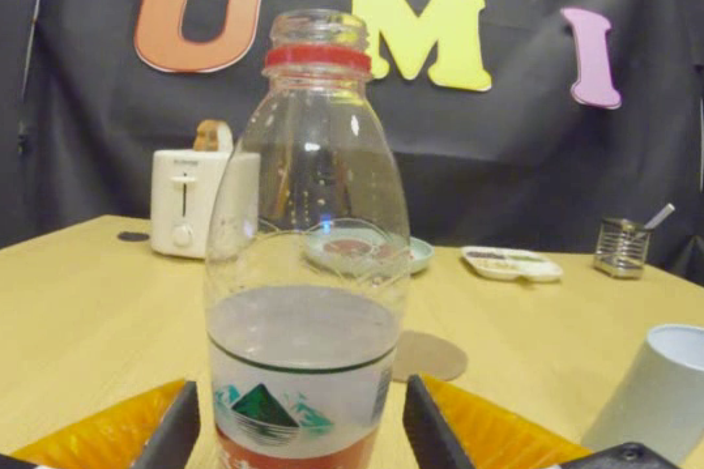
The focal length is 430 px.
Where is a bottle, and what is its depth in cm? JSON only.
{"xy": [308, 231], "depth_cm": 11.2}
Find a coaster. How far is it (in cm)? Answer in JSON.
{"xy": [430, 355], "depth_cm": 33.3}
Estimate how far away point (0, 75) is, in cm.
72.4
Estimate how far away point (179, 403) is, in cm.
12.6
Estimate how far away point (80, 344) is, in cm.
29.5
